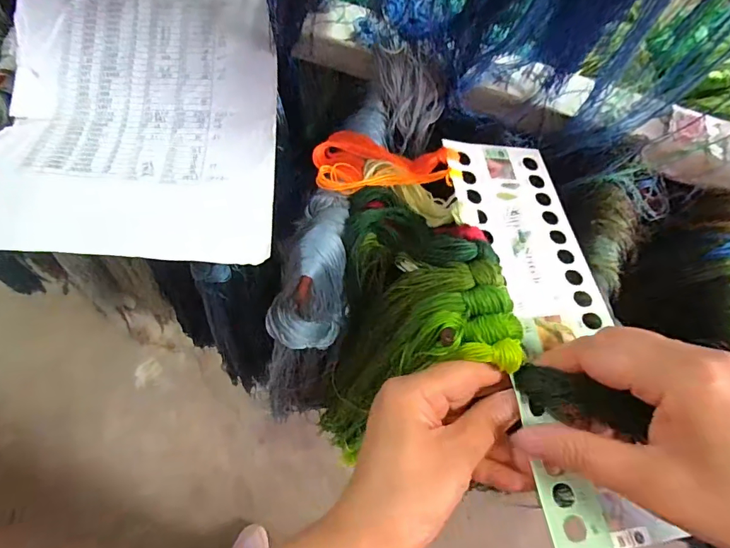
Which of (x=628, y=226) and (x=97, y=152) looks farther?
(x=628, y=226)

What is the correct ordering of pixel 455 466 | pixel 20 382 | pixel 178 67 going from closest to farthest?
pixel 455 466 → pixel 178 67 → pixel 20 382

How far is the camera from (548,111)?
1.254 ft

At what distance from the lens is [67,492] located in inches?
43.21

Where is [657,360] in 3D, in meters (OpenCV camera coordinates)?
(0.133, 0.040, 0.222)

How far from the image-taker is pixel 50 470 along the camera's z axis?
108.7 centimetres

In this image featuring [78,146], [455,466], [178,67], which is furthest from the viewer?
[178,67]

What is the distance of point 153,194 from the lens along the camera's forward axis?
11.49 inches

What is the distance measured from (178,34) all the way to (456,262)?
295mm

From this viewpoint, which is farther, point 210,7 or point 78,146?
point 210,7

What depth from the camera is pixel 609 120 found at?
379 millimetres

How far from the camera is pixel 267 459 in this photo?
3.877ft

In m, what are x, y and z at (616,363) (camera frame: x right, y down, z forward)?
(0.122, 0.044, 0.234)

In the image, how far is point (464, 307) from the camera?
0.281 metres

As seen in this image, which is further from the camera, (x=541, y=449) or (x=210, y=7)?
(x=210, y=7)

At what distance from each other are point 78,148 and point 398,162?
9.39 inches

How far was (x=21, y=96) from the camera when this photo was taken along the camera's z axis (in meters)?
0.317

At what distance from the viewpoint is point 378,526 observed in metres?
0.223

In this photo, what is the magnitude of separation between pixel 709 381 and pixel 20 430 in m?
1.425

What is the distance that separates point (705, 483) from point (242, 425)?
113.4cm

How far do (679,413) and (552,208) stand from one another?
17.7 centimetres

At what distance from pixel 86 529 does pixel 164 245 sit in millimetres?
1237

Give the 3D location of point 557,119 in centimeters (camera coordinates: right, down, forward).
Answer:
(15.7, -12.8, 38.8)
